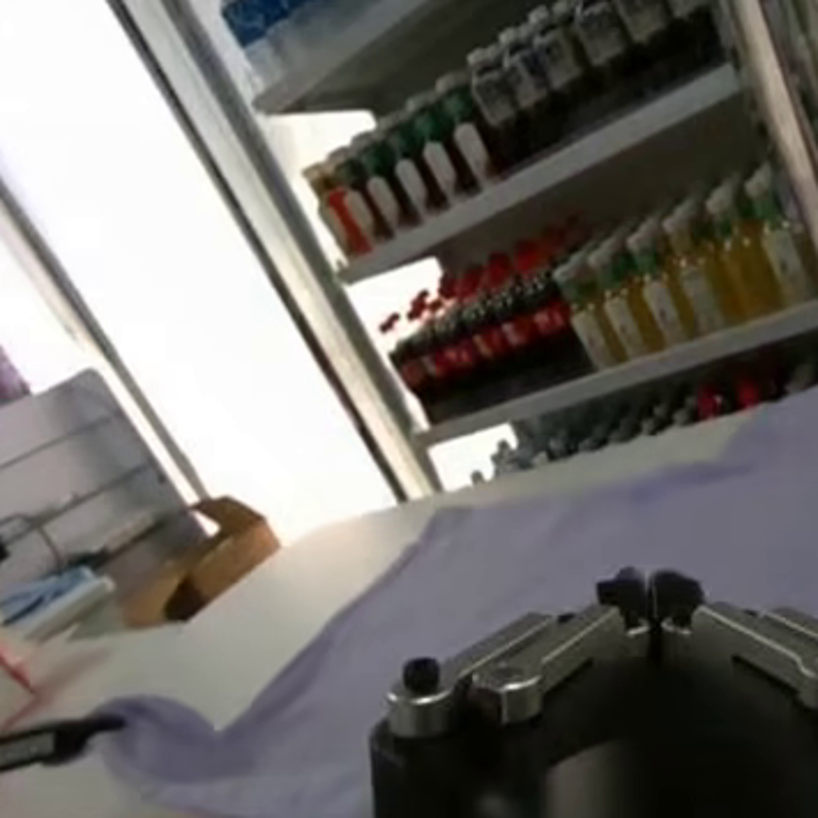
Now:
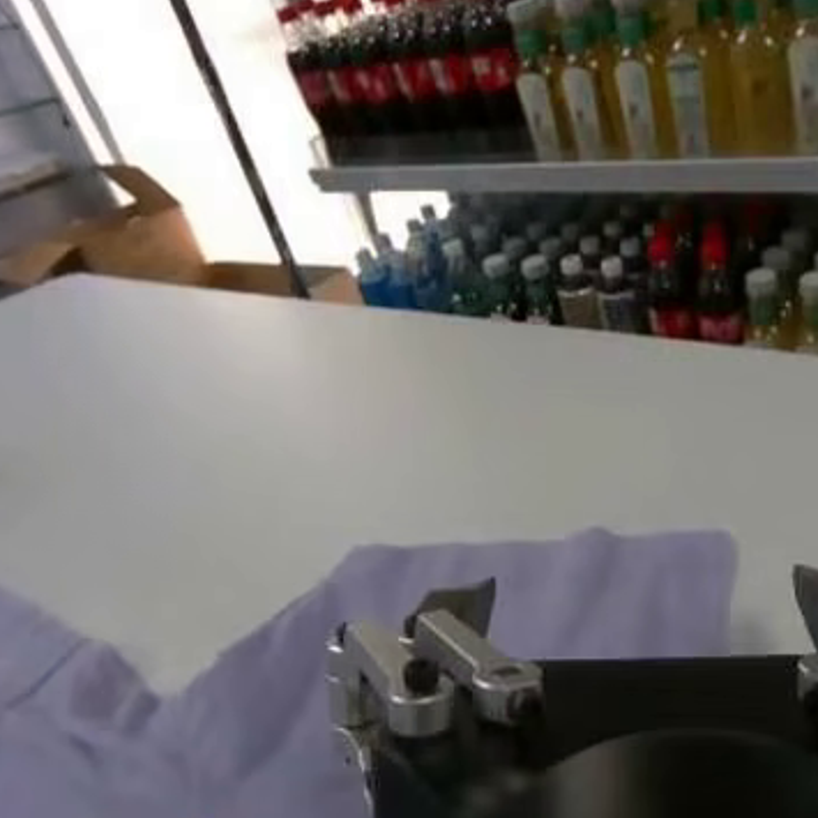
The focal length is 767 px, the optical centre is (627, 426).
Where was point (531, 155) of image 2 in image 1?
[590, 369]
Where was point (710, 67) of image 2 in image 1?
[710, 270]
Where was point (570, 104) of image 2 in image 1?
[614, 324]
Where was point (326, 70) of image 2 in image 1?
[419, 356]
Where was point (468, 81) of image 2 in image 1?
[534, 331]
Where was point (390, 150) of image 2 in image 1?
[477, 400]
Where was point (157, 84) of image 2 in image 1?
[237, 423]
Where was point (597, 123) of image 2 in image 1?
[637, 330]
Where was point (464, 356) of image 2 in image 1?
[648, 453]
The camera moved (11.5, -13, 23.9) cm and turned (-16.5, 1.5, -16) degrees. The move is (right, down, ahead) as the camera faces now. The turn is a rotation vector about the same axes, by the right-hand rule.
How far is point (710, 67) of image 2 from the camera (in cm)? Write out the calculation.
Same point in image 1: (710, 270)
Lens distortion: small
Without the rotation = (710, 270) rotated by (16.5, -1.5, 16) degrees = (774, 53)
Disparity in x = 774 - 710 = 64 px
Pixels from centre = 774 - 627 = 147 px
Depth = (focal length * move right - pixels from centre * move ahead) / disparity = (767 * 11.5 - 147 * 23.9) / 64 = (8820.5 - 3513.3) / 64 = 5307.2 / 64 = 82.9 cm
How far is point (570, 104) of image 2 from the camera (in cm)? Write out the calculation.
Same point in image 1: (614, 324)
Lens distortion: small
Without the rotation = (614, 324) rotated by (16.5, -1.5, 16) degrees = (656, 84)
Disparity in x = 656 - 570 = 86 px
Pixels from centre = 656 - 627 = 29 px
Depth = (focal length * move right - pixels from centre * move ahead) / disparity = (767 * 11.5 - 29 * 23.9) / 86 = (8820.5 - 693.1) / 86 = 8127.4 / 86 = 94.5 cm
